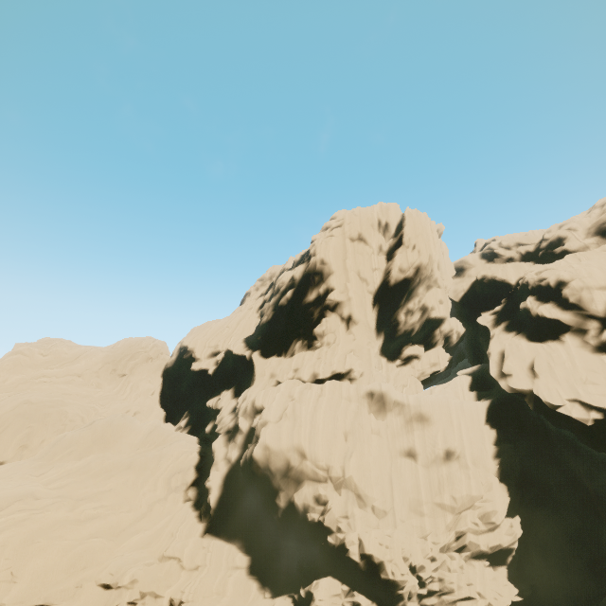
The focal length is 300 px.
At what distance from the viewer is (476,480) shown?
2073 cm

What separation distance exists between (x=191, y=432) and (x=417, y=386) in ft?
90.9

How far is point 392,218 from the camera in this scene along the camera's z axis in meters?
34.7

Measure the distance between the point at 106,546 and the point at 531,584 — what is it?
29.0 meters

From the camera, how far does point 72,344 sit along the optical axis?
171 ft

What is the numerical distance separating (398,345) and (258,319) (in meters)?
19.4

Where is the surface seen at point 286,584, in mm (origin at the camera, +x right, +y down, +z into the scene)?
(-1177, 20017, 21531)

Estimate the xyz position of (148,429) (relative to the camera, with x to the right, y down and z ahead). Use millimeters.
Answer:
(-16877, 13780, 33031)

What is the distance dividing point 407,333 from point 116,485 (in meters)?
32.9

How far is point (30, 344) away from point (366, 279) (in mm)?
45643

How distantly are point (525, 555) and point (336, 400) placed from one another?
15.1 metres

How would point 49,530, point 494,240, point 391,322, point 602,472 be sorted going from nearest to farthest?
point 602,472 < point 49,530 < point 391,322 < point 494,240

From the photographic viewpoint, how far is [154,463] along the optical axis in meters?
29.1

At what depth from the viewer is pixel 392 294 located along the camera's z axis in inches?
1302

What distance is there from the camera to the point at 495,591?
1795 centimetres

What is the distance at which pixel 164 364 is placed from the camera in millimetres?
49375

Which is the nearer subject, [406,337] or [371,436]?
[371,436]

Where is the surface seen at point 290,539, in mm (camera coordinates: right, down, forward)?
(-929, 17165, 22016)

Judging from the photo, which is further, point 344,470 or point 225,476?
point 225,476

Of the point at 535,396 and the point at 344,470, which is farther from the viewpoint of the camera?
the point at 535,396

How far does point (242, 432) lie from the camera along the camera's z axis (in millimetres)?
26172

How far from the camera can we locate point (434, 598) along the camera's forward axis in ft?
61.5

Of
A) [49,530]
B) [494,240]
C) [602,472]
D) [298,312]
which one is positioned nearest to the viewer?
[602,472]
